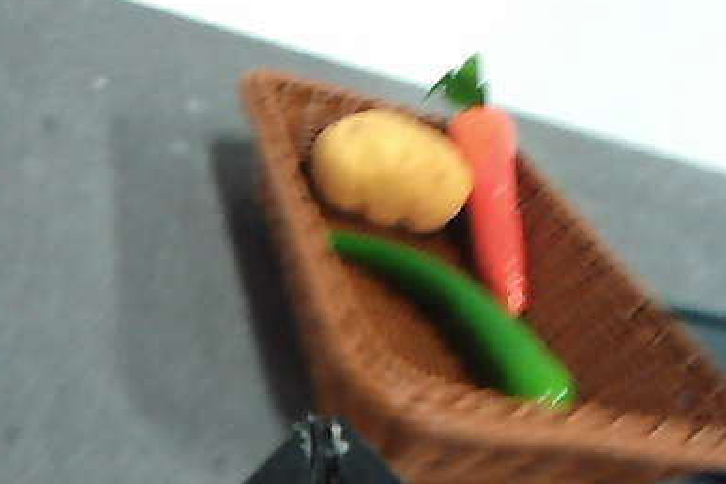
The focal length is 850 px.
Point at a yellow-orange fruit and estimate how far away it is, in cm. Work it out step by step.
Location: (393, 169)
Edge pixels: (314, 142), (468, 196)
Apparent span = sqrt((468 - 314)^2 + (196 - 142)^2) = 163 px
Real span ≈ 9.1 cm
Depth = focal length * real span / apparent span = 850 * 9.1 / 163 = 47.5 cm
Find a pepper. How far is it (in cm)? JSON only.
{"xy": [456, 317], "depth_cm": 40.0}
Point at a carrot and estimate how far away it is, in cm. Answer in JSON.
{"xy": [494, 203], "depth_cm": 48.0}
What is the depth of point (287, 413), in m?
0.342
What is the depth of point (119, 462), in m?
0.289
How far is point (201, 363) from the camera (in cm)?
34.8
